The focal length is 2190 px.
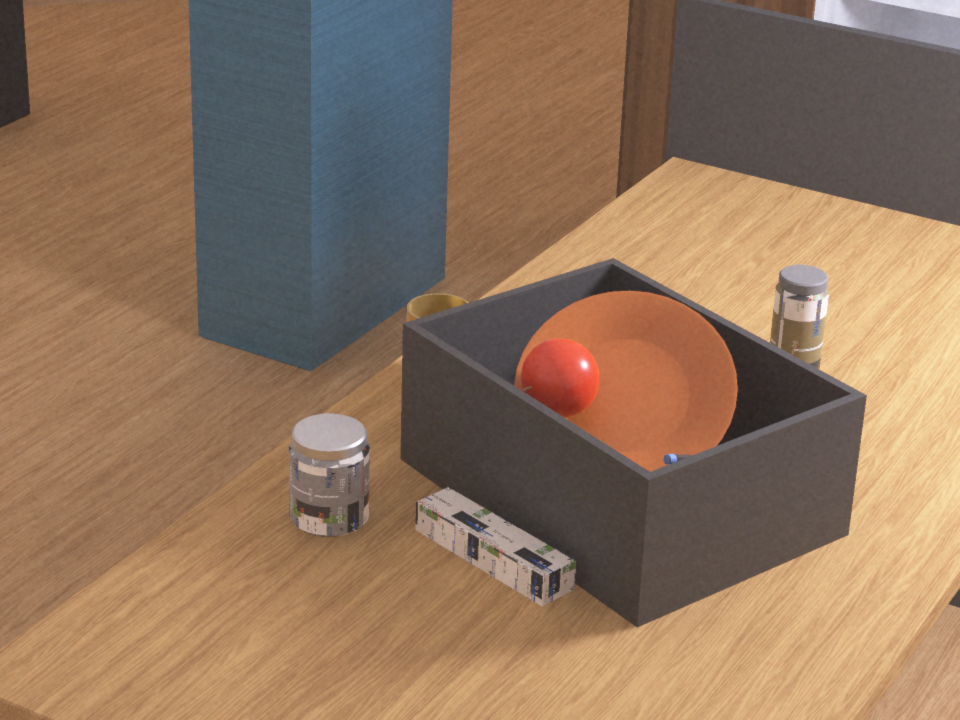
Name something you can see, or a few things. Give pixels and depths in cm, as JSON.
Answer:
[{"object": "box", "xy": [496, 546], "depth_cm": 222.5}]

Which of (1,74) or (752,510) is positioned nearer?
(752,510)

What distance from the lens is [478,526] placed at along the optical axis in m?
2.257

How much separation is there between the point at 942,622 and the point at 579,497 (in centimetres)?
126.7

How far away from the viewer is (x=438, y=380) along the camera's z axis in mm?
2339

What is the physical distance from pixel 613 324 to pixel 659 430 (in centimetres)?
13.5

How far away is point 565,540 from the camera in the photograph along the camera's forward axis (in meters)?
2.228

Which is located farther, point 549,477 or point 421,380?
point 421,380

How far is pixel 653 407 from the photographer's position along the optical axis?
91.19 inches

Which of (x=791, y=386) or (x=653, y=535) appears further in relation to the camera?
(x=791, y=386)

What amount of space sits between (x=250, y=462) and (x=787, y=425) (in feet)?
5.230

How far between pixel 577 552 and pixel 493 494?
13.8 cm

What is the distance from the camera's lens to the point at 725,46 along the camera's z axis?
314.2 cm

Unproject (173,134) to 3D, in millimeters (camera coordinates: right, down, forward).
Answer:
(-684, -503, 4888)

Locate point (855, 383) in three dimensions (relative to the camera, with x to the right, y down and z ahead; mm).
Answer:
(453, 28, 2640)

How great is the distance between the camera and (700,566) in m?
2.193

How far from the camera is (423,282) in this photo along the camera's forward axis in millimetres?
4194

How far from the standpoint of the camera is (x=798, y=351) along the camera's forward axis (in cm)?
256.9
